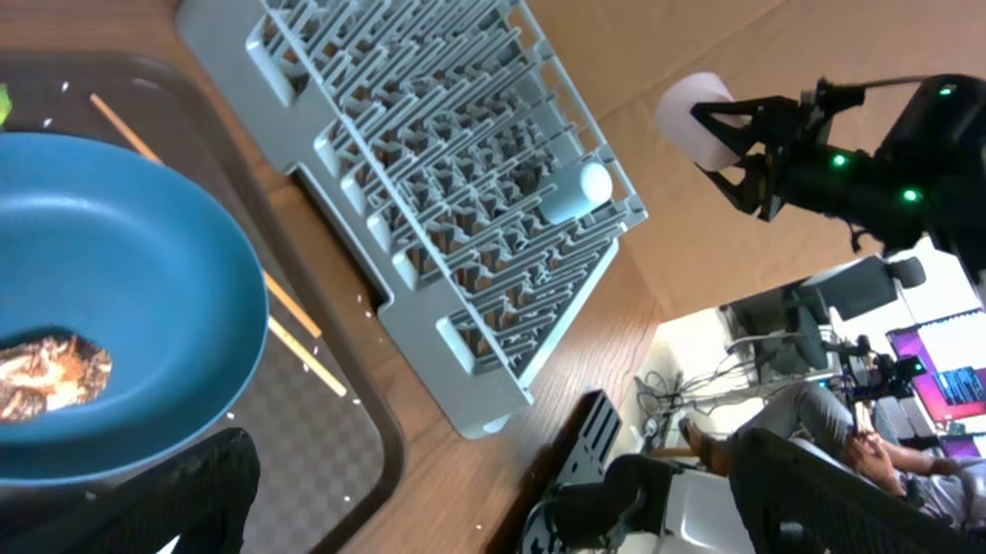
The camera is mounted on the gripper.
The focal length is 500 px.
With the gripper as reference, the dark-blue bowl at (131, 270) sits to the left.
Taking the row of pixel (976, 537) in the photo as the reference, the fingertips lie above it.
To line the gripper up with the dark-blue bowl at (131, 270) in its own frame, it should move 24.9 cm to the left and 7.2 cm down.
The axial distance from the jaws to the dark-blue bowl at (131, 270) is 23.5 cm.
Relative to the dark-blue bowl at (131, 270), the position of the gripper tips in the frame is lower.
